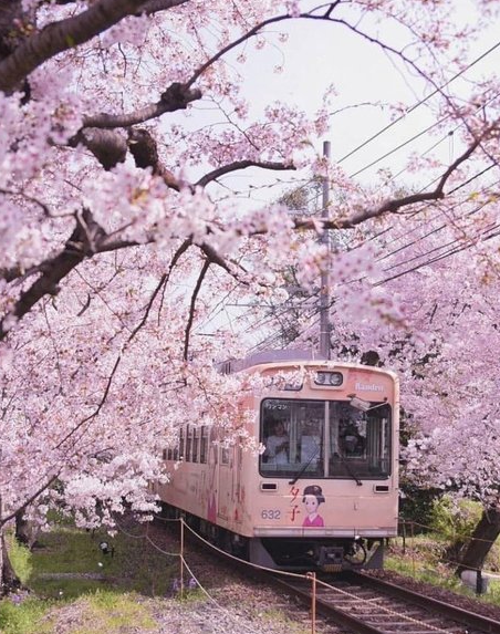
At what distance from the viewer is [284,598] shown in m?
10.4

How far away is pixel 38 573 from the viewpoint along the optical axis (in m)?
12.5

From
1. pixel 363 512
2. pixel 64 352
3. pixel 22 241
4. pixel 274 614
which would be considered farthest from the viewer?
pixel 363 512

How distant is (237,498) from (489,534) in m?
5.07

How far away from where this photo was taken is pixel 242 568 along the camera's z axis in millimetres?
12664

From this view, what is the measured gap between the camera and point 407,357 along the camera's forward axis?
17.2 metres

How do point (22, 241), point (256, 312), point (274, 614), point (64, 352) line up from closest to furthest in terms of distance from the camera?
point (22, 241) < point (64, 352) < point (274, 614) < point (256, 312)

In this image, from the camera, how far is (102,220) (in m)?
3.13

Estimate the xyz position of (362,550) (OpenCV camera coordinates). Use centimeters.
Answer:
(174, 362, 1352)

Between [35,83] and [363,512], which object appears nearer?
[35,83]

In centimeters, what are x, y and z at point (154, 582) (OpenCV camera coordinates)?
(-126, 349, 1151)

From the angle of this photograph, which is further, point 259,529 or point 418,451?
point 418,451

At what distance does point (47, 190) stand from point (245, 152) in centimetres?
163

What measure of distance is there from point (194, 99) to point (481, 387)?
1038 centimetres

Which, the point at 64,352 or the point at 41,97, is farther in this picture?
the point at 64,352

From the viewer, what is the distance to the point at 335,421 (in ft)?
36.8

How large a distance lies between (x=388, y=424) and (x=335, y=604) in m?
2.62

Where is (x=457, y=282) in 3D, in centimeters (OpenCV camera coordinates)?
(345, -57, 1454)

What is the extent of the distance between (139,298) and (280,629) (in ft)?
11.9

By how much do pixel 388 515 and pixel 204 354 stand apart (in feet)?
10.9

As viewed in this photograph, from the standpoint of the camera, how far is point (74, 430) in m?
7.11

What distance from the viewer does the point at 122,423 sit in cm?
891

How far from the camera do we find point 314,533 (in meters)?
11.0
